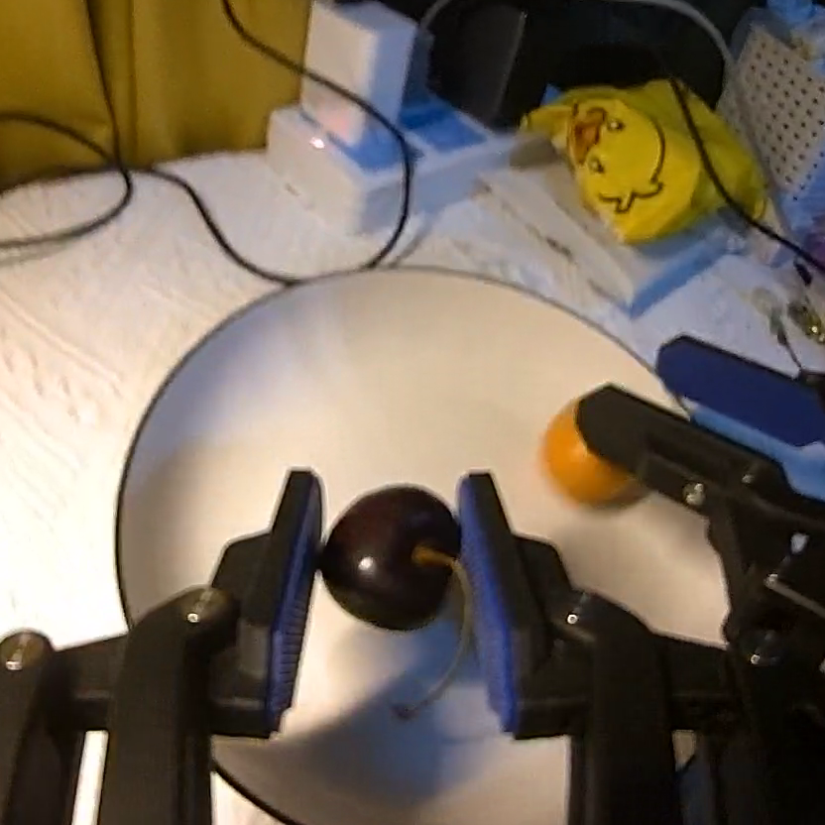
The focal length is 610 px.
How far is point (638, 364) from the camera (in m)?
0.20
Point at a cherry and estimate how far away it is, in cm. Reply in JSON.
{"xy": [389, 569], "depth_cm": 10.0}
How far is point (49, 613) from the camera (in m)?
0.13
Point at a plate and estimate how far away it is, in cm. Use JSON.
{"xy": [289, 344], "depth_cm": 18.2}
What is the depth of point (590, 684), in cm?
6.1
